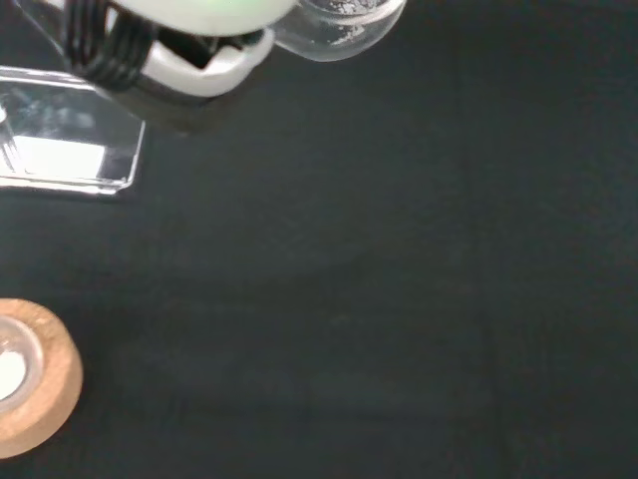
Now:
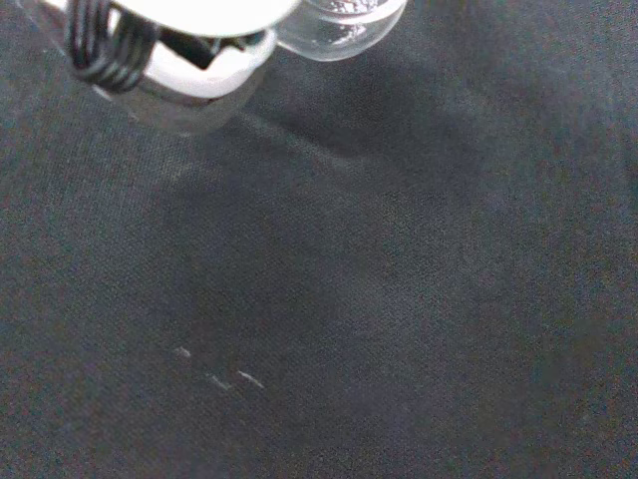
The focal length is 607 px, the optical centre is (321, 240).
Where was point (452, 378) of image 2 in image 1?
[414, 313]
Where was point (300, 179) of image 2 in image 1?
[356, 250]
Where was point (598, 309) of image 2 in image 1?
[467, 288]
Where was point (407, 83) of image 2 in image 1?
[392, 212]
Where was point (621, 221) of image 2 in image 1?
[477, 256]
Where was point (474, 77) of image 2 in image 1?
[417, 207]
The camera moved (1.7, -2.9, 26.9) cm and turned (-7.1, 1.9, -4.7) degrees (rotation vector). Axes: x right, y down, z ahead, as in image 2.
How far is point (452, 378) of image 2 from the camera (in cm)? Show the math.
In image 1: (414, 313)
Lens distortion: small
With the camera's turn undone = (414, 313) rotated by (7.1, -1.9, 4.7) degrees = (390, 244)
Disparity in y = 244 − 378 = -134 px
Pixels from centre = 244 − 240 = 4 px
Depth = (focal length × move down − pixels from centre × move ahead) ÷ disparity = (607 × (-2.9) − 4 × 26.9) ÷ (-134) = (-1760.3 − 107.6) ÷ (-134) = -1867.9 ÷ (-134) = 13.9 cm
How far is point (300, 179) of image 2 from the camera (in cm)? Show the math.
In image 1: (356, 250)
Lens distortion: small
With the camera's turn undone = (356, 250) rotated by (7.1, -1.9, 4.7) degrees = (338, 177)
Disparity in x = 338 − 300 = 38 px
Pixels from centre = 338 − 321 = 17 px
Depth = (focal length × move right − pixels from centre × move ahead) ÷ disparity = (607 × 1.7 − 17 × 26.9) ÷ 38 = (1031.9 − 457.3) ÷ 38 = 574.6 ÷ 38 = 15.1 cm
